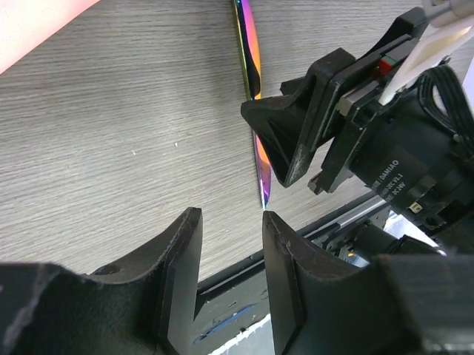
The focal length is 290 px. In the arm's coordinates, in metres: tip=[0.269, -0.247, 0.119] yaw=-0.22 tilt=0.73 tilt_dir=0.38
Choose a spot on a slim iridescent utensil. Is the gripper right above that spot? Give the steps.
Slim iridescent utensil: pixel (242, 10)
Where the gripper would land: (150, 149)
Gap right in the picture ≈ 0.083 m
Gap up in the picture ≈ 0.095 m
Picture right, in the arm's axes = (cos(yaw), sin(yaw)) = (cos(-0.22), sin(-0.22)) = (0.976, -0.218)
Picture up, in the arm's axes = (-sin(yaw), cos(yaw)) = (0.218, 0.976)
Move = gap right × picture right + gap up × picture up = 0.083 × (0.976, -0.218) + 0.095 × (0.218, 0.976) = (0.102, 0.075) m
Goal = tip + move = (0.269, -0.247) + (0.102, 0.075) = (0.371, -0.172) m
Distance to move = √(0.102² + 0.075²) = 0.127 m
Lined up (within 0.02 m)? 0.127 ≥ 0.02, so no
